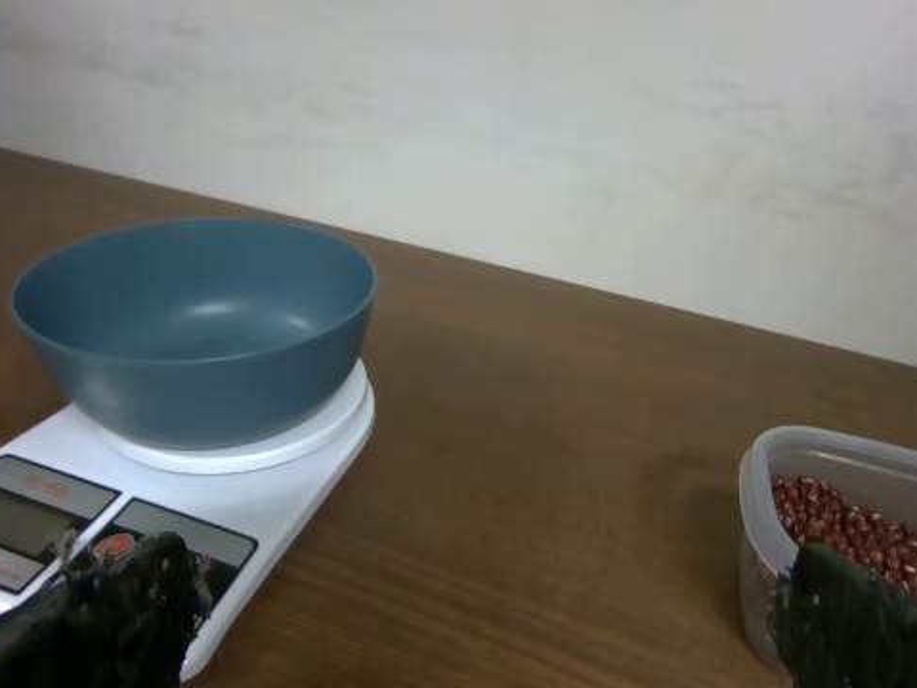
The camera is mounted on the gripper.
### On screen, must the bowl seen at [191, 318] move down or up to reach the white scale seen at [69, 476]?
down

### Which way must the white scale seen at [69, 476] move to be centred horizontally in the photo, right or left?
right

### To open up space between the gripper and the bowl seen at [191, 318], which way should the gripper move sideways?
right

